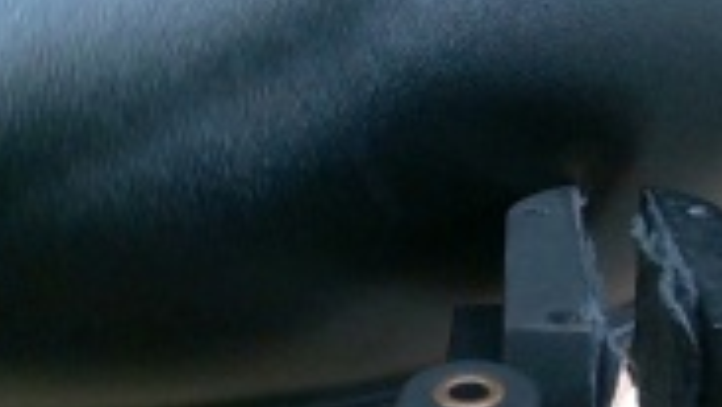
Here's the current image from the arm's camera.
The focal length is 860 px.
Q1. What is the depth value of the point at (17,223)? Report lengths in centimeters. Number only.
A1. 10.8

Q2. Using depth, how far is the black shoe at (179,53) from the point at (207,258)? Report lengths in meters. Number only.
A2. 0.033

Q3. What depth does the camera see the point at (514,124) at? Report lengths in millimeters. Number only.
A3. 99

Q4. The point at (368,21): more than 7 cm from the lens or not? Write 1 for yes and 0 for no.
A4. 1

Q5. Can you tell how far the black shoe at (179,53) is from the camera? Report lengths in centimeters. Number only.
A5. 9.2

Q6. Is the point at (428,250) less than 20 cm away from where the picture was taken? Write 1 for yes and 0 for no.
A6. 1

